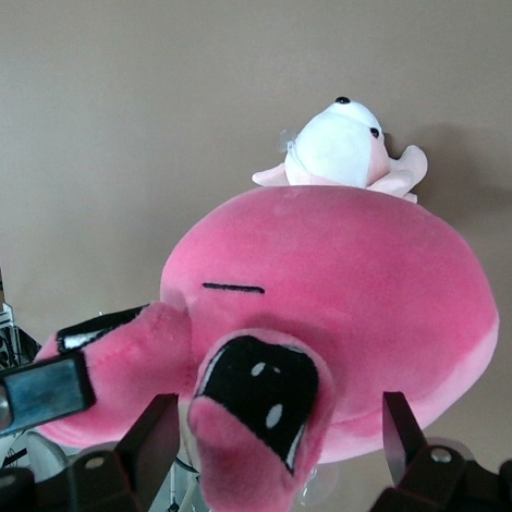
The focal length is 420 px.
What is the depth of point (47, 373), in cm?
14.1
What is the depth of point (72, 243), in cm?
103.9
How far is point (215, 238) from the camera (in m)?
0.184
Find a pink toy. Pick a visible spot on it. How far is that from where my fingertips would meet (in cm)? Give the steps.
Where the fingertips would meet: pixel (280, 405), depth ~ 16.4 cm
Pink toy: pixel (313, 300), depth ~ 16.4 cm
Ahead = object depth - fingertip depth = 16.4 - 16.4 = 0.0 cm
Right of the fingertips ~ 1.3 cm
Down from the fingertips ~ -4.1 cm
Straight-line distance = sqrt(ahead**2 + right**2 + down**2) = sqrt(0.0**2 + 1.3**2 + (-4.1)**2) = 4.3 cm
